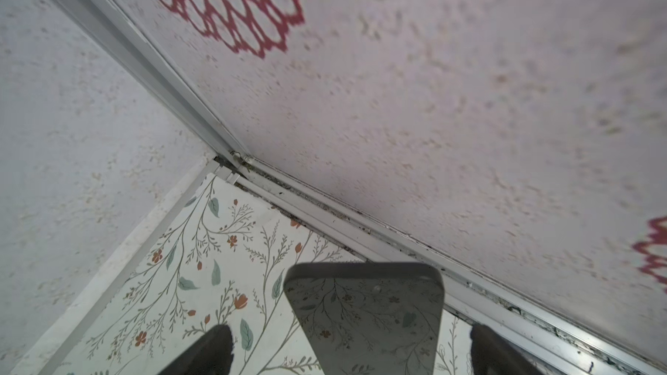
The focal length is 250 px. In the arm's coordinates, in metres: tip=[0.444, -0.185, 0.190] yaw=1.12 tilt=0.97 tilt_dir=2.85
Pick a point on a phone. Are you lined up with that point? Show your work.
Phone: pixel (368, 309)
Going straight down, the gripper lands at: (364, 338)
Offset right in the picture ≈ 0.005 m
Offset up in the picture ≈ 0.011 m
Picture right, in the arm's axes = (cos(yaw), sin(yaw)) = (cos(1.12), sin(1.12)) = (0.436, 0.900)
Picture up, in the arm's axes = (-sin(yaw), cos(yaw)) = (-0.900, 0.436)
Move = offset right × picture right + offset up × picture up = 0.005 × (0.436, 0.900) + 0.011 × (-0.900, 0.436) = (-0.008, 0.009) m
New position = tip + move = (0.444, -0.185) + (-0.008, 0.009) = (0.436, -0.176) m
Length of the move = √((-0.008)² + 0.009²) = 0.012 m
Lined up (within 0.02 m)? 0.012 < 0.02, so yes
